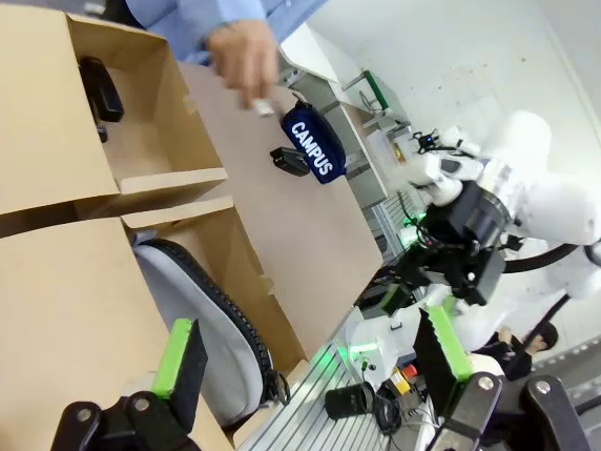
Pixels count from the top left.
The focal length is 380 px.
depth of the surface at (201, 345)
Report lengths in cm.
13.3
depth of the surface at (189, 443)
Report lengths in cm.
7.6
depth of the surface at (184, 74)
Report lengths in cm.
65.0
